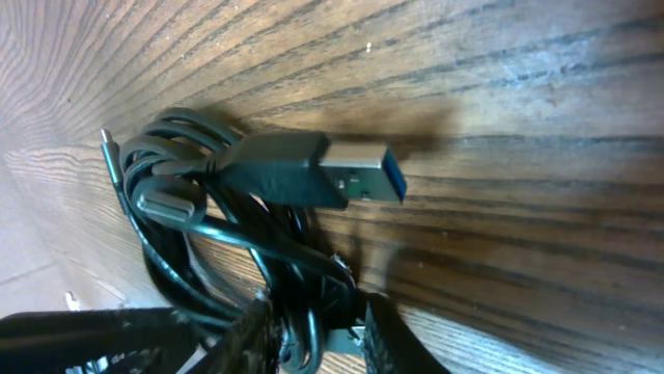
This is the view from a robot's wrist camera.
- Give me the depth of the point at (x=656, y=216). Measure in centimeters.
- 5.5 centimeters.
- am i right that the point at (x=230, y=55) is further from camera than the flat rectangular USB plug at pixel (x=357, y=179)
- yes
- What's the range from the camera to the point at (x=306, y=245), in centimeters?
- The depth is 10.9 centimeters.
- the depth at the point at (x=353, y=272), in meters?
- Estimated at 0.108 meters.
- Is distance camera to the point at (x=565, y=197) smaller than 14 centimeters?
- yes
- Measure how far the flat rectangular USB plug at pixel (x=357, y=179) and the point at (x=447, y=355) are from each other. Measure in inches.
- That's roughly 2.4 inches.
